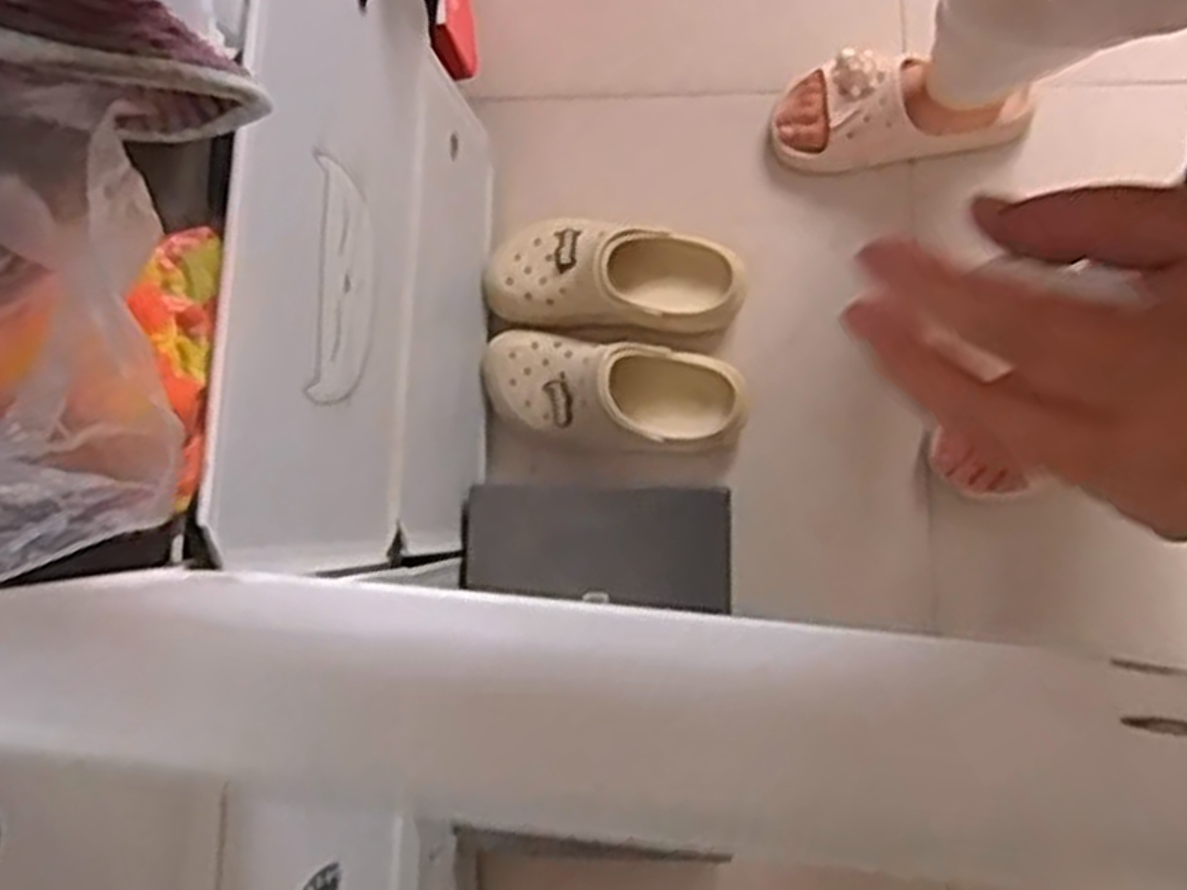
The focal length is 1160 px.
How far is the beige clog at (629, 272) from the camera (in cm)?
112.6
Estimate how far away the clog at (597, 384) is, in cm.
110.0
